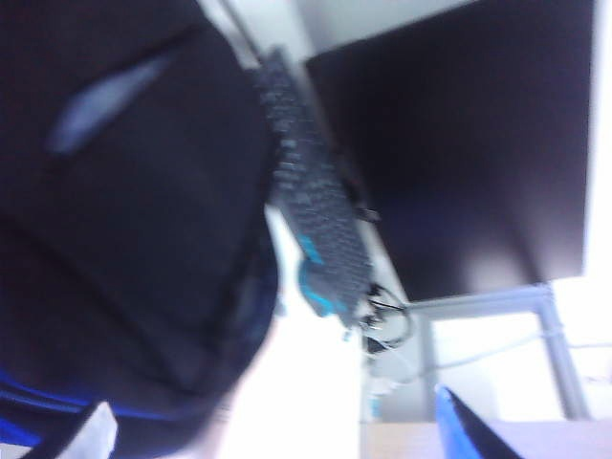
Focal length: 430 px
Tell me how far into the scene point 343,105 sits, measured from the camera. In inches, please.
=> Around 22.0 in.
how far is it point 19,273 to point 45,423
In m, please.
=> approx 0.063 m
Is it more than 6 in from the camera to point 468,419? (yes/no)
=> No
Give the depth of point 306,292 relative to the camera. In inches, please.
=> Its depth is about 23.2 in.
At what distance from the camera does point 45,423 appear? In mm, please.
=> Depth: 166 mm.
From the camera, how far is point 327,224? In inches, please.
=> Point 327,224 sits about 25.5 in away.
